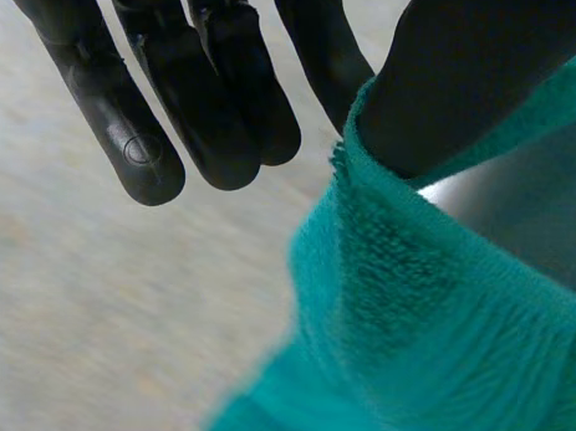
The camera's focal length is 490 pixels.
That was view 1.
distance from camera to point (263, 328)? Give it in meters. Looks like 0.666 metres.
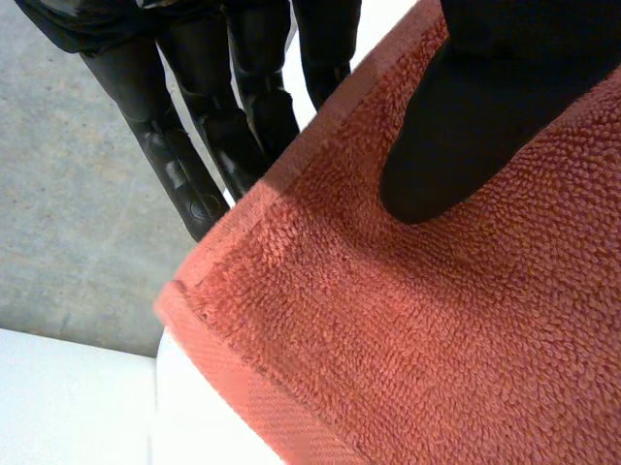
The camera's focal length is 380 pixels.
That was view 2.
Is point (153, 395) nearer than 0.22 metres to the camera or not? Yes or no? No.
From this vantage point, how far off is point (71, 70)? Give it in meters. 0.476 metres.
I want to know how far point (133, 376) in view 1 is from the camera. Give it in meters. Somewhere near 0.628 metres.
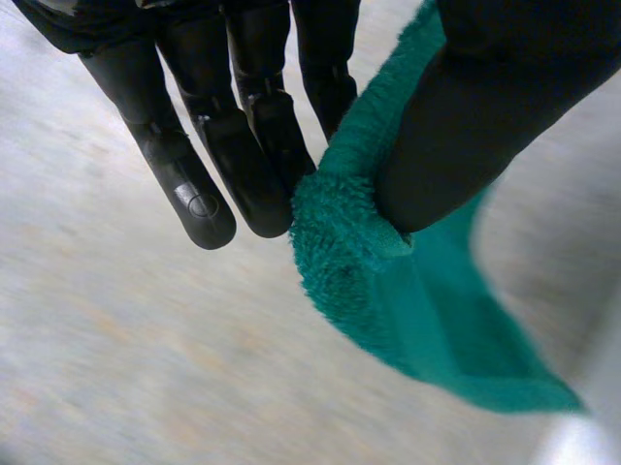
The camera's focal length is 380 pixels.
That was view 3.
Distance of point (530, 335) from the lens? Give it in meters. Depth: 0.516 metres.
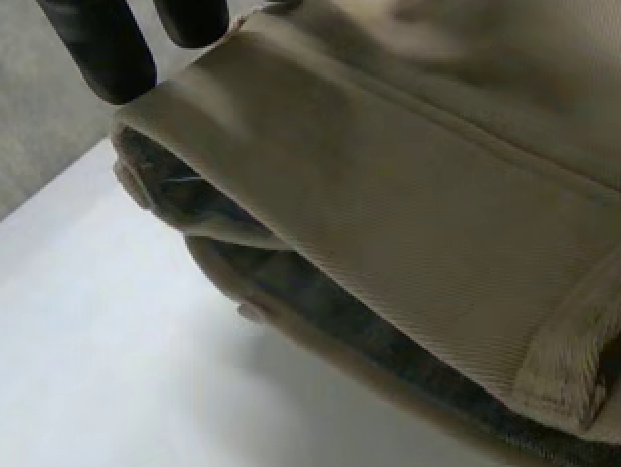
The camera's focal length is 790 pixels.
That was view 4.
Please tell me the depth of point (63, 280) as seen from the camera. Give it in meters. I'd say 0.504 metres.
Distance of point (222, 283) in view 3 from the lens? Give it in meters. I'd say 0.566 metres.
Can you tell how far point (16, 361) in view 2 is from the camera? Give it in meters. Close to 0.465 metres.
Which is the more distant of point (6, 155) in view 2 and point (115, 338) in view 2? The farther one is point (115, 338) in view 2.
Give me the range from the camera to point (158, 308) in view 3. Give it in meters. 0.563 metres or so.
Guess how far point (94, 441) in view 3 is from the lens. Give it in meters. About 0.520 metres from the camera.
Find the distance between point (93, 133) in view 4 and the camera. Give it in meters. Depth: 0.626 metres.
